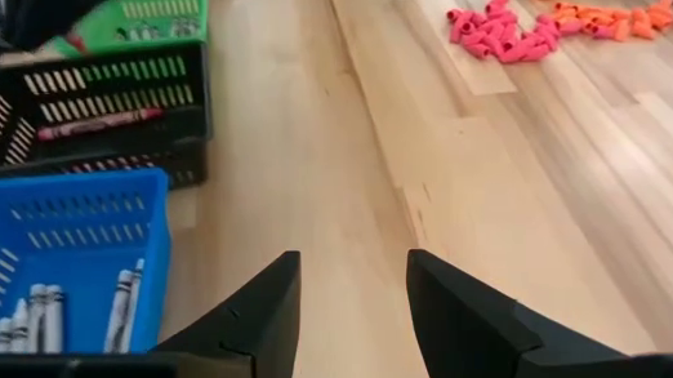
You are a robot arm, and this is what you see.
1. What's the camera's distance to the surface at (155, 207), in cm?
20.8 cm.
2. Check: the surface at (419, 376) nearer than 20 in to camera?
Yes.
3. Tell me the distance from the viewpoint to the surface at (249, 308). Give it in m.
0.070 m.
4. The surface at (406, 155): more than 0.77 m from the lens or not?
No.
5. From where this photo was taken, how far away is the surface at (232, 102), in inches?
13.8 in.
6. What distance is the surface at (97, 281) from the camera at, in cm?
23.8 cm.
